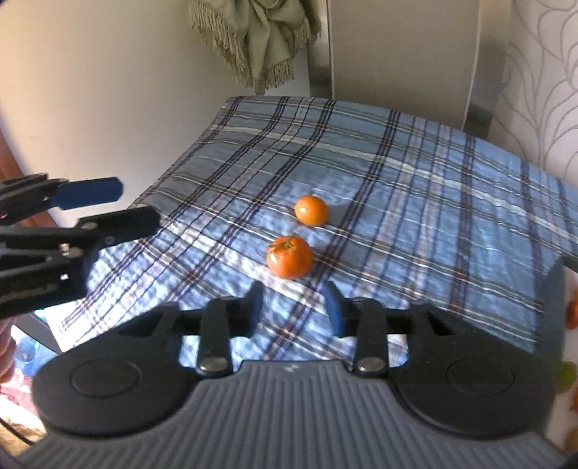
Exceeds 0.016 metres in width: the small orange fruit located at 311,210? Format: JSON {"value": true}
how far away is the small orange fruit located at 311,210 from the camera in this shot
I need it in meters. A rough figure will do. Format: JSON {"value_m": 0.26}
